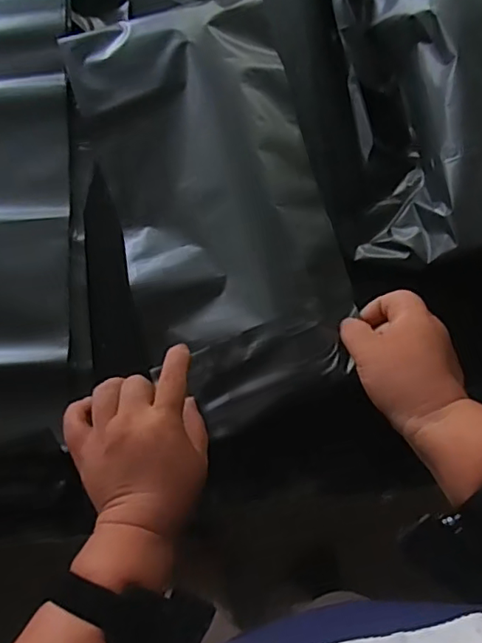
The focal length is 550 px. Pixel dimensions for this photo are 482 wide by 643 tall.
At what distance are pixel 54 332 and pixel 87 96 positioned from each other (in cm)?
23.0

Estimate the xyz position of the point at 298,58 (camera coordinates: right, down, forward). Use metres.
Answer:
(0.059, -0.269, 0.559)

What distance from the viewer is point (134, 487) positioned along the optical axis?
1.290 feet

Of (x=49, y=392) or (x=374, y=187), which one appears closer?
(x=49, y=392)

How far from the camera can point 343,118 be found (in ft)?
1.76

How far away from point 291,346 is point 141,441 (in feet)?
0.44

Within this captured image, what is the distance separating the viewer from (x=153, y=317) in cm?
47.9

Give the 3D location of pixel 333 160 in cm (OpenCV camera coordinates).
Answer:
(8.8, -15.3, 52.1)

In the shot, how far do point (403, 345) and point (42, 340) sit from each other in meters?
0.30

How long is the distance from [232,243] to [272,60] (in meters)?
0.18

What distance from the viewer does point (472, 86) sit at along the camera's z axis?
469mm

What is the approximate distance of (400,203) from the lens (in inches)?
20.00

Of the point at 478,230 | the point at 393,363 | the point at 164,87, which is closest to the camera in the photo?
the point at 393,363

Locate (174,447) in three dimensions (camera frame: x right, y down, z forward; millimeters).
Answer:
(-48, 91, 400)

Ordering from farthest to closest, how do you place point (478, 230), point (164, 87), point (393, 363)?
point (164, 87) > point (478, 230) > point (393, 363)

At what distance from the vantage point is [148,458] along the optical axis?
394 mm

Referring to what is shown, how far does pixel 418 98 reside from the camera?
0.52 m

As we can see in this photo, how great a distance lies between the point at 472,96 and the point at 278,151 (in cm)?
17.2

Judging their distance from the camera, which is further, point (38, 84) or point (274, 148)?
point (38, 84)

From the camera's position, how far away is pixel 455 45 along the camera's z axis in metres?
0.48

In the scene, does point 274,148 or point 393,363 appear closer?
point 393,363

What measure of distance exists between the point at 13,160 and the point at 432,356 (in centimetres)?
41.9

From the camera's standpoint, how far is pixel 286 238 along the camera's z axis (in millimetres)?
464
